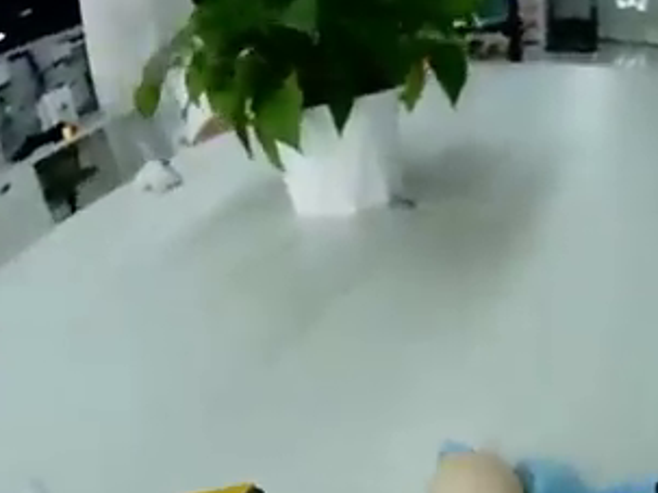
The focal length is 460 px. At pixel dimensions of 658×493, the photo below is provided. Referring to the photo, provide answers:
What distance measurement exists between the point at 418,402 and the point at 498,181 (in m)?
0.34

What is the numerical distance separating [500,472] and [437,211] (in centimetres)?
34.5

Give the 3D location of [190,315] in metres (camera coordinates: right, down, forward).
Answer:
(-0.128, 0.060, 0.403)

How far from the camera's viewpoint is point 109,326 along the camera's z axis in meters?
0.42

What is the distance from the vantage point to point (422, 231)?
1.458 ft

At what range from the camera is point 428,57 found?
401 mm

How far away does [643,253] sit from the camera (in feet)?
1.09

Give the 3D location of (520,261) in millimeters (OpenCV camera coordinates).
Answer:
(159, 12, 362)

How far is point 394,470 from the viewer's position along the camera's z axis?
22.2cm

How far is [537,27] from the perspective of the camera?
17.508 ft

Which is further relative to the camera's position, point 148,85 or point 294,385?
point 148,85

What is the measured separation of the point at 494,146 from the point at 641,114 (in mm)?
369

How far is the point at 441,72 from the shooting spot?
0.40 metres

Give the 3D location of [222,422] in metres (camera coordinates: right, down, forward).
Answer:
(-0.074, 0.111, 0.282)

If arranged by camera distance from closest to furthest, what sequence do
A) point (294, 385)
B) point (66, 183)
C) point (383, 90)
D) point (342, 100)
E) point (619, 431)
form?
point (619, 431) < point (294, 385) < point (342, 100) < point (383, 90) < point (66, 183)

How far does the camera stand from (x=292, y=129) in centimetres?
37.2

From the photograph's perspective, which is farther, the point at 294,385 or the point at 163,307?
the point at 163,307

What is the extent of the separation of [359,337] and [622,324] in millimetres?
188

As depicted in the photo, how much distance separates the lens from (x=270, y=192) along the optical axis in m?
0.64

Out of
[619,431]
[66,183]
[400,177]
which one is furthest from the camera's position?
[66,183]

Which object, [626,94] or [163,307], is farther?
[626,94]

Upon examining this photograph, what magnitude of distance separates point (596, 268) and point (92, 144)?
11.755 feet

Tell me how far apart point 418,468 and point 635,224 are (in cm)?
32.6
